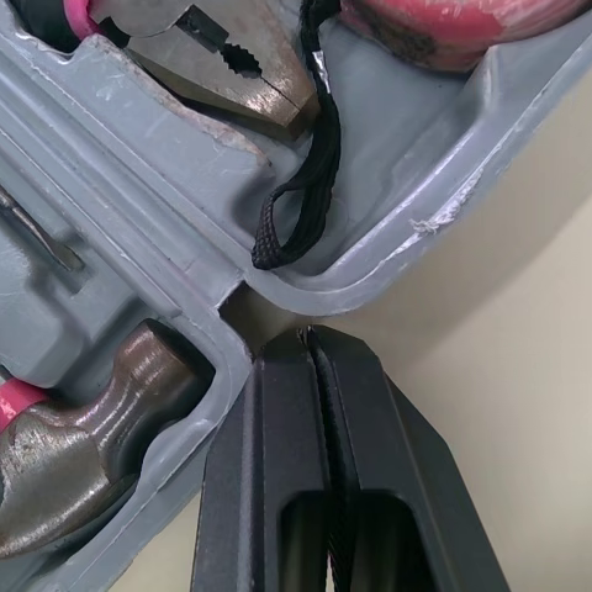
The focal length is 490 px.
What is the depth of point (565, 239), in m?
0.10
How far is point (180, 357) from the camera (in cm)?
9.2
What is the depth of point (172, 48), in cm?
10.1
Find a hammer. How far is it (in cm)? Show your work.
Location: (48, 481)
Endpoints: (6, 426), (105, 518)
Size in the image = sqrt((105 - 6)**2 + (518 - 426)**2) = 135 px
Actual size ~ 2.8 cm
Depth = focal length * actual size / size in the image = 490 * 2.8 / 135 = 10.2 cm
